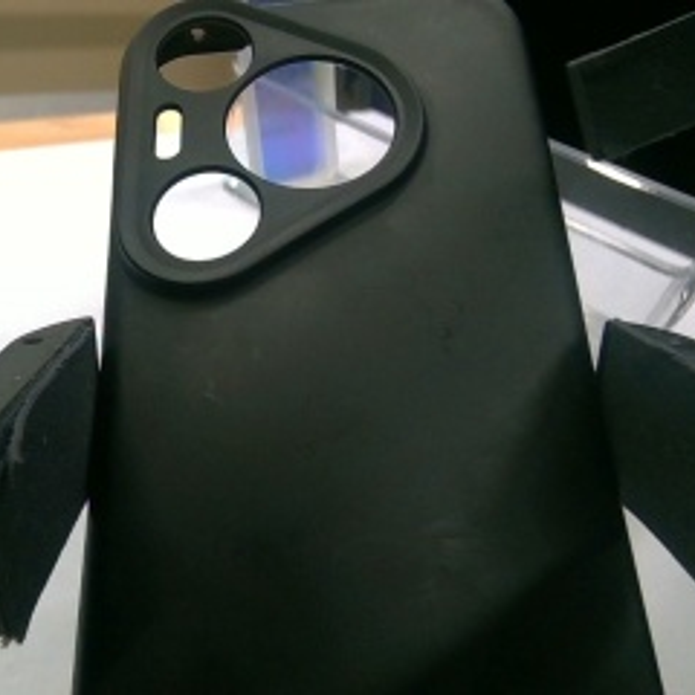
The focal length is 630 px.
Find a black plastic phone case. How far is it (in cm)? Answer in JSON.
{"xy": [360, 534], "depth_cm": 7.9}
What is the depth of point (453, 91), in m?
0.104
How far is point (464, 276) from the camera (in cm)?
8.9
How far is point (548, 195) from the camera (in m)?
0.095
